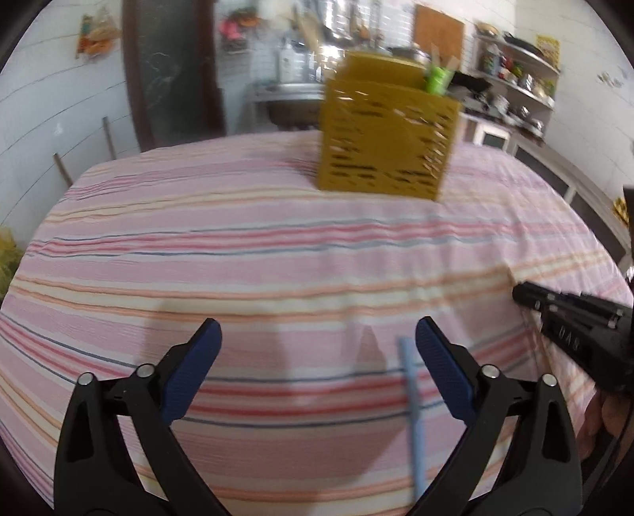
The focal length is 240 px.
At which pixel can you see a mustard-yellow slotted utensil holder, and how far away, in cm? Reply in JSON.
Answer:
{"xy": [386, 130], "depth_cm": 22.3}

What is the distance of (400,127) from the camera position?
21.9 centimetres

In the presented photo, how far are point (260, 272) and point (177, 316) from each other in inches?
2.88

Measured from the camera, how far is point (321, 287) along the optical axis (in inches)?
7.03

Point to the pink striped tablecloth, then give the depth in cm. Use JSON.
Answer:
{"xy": [238, 246], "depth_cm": 20.4}

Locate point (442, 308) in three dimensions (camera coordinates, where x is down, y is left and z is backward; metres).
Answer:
(0.042, -0.095, -0.165)

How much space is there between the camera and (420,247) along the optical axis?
8.24 inches

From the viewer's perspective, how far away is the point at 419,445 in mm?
98

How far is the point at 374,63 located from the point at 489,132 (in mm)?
1310

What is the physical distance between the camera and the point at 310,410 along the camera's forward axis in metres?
0.116

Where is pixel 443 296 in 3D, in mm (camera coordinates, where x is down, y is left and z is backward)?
(34, -99, -173)

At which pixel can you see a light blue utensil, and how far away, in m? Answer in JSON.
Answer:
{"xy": [414, 412], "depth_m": 0.113}

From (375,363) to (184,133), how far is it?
1.704 m

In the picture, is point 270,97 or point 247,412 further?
point 270,97

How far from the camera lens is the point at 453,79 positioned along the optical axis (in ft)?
3.365

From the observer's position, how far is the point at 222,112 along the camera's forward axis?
1.259 meters

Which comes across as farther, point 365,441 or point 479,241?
point 479,241

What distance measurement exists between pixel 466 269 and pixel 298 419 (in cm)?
18.3

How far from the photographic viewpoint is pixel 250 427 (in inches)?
4.20

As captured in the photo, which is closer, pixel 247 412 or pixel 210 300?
pixel 247 412
